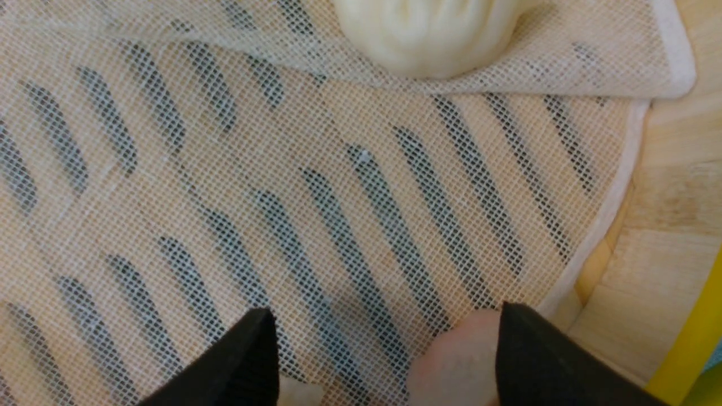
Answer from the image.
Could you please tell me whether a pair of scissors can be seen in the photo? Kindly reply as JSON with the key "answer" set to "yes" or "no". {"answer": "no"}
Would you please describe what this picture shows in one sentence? A dark two-fingered gripper is held over a mesh cloth lining a slatted wooden basket, with a pleated, cream-coloured dumpling-like item near the top and a rounded pinkish item near the bottom.
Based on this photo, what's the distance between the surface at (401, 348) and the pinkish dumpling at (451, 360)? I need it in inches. 0.5 inches
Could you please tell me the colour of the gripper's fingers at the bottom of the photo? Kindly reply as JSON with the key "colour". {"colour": "black"}
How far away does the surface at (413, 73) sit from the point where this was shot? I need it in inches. 5.1 inches
